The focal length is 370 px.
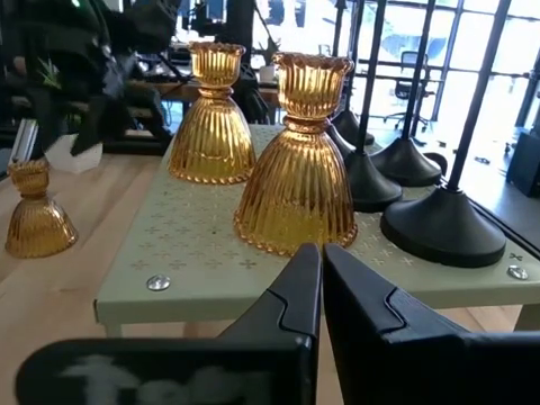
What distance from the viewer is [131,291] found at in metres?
0.15

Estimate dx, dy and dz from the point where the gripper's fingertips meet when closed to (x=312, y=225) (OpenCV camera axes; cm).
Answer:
(0.4, -0.6, 7.5)

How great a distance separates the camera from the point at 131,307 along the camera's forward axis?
0.15m

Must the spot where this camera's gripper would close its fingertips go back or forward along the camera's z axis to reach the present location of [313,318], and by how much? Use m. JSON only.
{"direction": "back", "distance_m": 0.045}

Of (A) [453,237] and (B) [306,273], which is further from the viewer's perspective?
(A) [453,237]

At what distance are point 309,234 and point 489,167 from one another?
4412mm

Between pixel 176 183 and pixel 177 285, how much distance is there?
11.4cm

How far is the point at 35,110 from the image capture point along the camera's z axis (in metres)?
0.44

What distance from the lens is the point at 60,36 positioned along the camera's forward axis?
16.47 inches

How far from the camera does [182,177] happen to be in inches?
10.39

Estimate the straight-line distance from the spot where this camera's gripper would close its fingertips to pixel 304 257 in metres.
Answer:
0.02

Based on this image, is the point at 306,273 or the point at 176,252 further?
the point at 176,252

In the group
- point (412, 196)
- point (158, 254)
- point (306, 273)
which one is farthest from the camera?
point (412, 196)

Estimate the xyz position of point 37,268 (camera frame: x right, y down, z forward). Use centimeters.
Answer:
(-23.8, 6.8, 38.9)

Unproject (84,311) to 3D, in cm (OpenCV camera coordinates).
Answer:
(-16.5, 9.7, 33.6)

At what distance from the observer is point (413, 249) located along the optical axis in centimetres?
18.6

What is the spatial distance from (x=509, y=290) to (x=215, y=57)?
0.22 metres

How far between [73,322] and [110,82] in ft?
0.95

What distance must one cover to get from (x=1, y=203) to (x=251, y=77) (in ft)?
1.41

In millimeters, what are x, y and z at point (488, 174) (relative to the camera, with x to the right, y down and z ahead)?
(2291, -287, 3678)

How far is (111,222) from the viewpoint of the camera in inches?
19.07

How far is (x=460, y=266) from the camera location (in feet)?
0.58

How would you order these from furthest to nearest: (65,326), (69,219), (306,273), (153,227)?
(69,219) → (65,326) → (153,227) → (306,273)

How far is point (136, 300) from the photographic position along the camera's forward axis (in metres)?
0.15

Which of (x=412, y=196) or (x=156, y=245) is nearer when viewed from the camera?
(x=156, y=245)

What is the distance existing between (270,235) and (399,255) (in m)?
0.07

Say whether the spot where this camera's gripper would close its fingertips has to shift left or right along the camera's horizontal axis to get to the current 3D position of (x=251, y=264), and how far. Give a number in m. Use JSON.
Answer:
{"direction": "left", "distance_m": 0.026}
